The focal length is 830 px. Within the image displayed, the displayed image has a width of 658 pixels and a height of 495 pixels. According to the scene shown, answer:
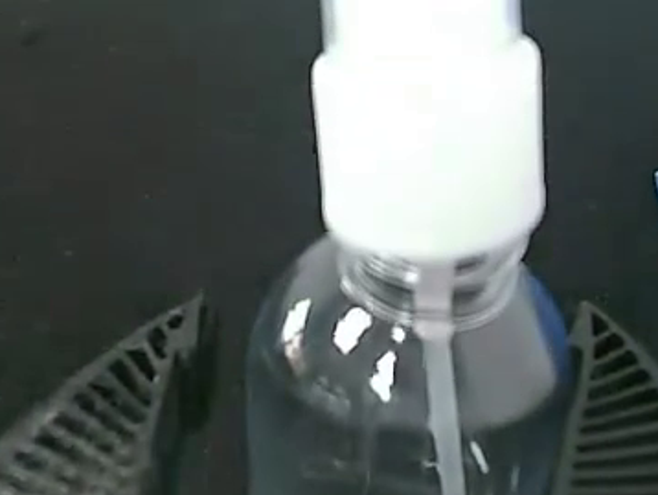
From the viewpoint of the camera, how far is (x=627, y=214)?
0.24 metres

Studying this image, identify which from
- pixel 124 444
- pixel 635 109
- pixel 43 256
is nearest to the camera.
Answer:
pixel 124 444

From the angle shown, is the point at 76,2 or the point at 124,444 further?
the point at 76,2

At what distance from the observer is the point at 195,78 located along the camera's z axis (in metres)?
0.28

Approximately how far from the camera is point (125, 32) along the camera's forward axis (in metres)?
0.29

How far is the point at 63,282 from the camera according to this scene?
0.21 m

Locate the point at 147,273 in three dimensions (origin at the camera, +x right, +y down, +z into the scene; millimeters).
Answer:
(-47, 7, 217)

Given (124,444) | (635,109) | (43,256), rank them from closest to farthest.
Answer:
(124,444)
(43,256)
(635,109)

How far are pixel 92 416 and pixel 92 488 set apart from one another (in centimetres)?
1.1

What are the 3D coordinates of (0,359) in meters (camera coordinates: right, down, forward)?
(-0.077, 0.026, 0.197)

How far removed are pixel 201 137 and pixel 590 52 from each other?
0.468 feet

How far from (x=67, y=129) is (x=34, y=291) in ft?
0.21

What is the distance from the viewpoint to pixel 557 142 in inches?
10.25

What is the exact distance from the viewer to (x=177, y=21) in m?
0.30

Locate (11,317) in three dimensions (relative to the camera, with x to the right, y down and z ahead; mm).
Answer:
(-78, 17, 205)

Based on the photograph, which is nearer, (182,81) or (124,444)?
(124,444)

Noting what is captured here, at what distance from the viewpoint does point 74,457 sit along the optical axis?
0.10m

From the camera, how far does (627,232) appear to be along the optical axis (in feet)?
0.77

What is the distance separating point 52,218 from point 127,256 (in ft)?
0.09

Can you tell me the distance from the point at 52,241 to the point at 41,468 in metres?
0.14

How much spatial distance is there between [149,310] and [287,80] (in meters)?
0.11

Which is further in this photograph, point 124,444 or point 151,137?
point 151,137

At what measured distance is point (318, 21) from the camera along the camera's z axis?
305mm
